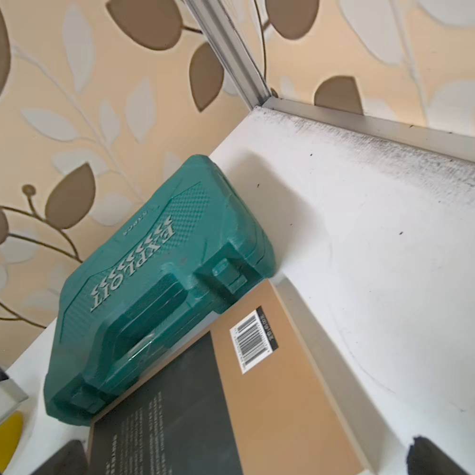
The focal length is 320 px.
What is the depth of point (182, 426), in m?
0.23
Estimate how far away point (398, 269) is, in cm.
21.5
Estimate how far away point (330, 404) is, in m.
0.18
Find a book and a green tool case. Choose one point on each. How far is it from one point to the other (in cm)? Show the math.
Book: at (224, 451), depth ≈ 20.0 cm
Green tool case: at (190, 253), depth ≈ 27.0 cm
Difference across the image ≈ 12.5 cm
Depth difference = 27.0 - 20.0 = 7.0 cm
Distance = √(difference across the image² + depth difference²) = √(12.5² + 7.0²) = 14.3 cm
